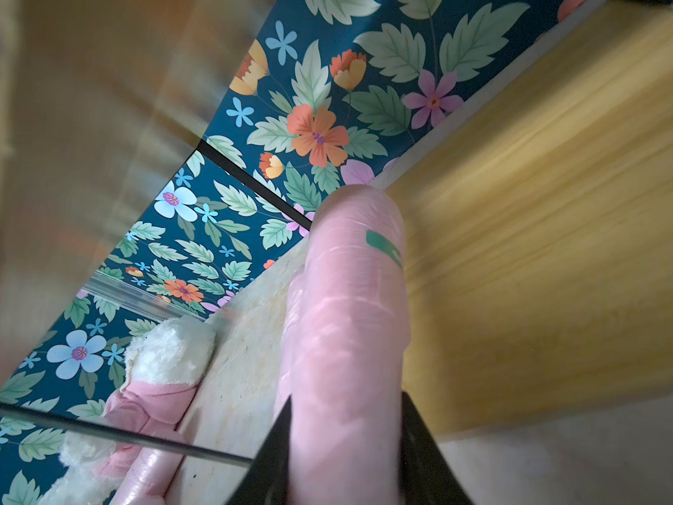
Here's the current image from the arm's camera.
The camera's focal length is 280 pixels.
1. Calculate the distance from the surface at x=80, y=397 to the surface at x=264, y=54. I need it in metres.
Somewhere around 0.681 m.
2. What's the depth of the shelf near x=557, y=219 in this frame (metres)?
Its depth is about 0.134 m.
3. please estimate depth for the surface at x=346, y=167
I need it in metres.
Roughly 0.369 m.
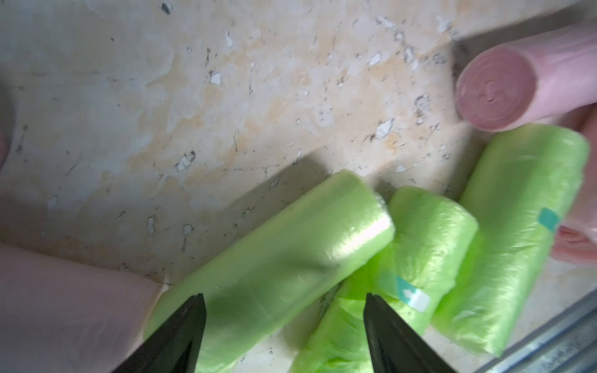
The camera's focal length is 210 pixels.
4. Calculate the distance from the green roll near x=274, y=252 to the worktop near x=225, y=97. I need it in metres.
Somewhere around 0.095 m.
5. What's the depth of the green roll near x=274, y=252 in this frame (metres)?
Its depth is about 0.105 m.
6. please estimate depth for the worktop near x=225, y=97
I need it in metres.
Roughly 0.133 m.
